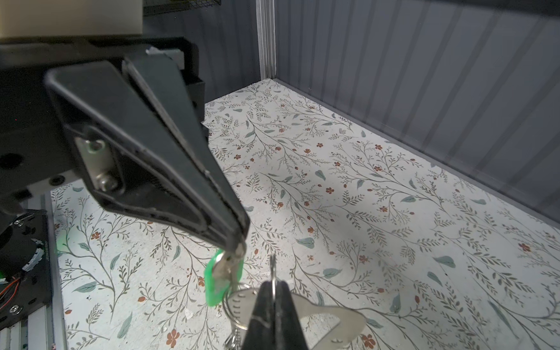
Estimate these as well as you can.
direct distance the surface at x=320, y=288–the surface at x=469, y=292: 22.0 centimetres
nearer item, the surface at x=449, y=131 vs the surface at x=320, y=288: the surface at x=320, y=288
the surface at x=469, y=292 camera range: 33.1 centimetres
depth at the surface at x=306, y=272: 35.1 centimetres
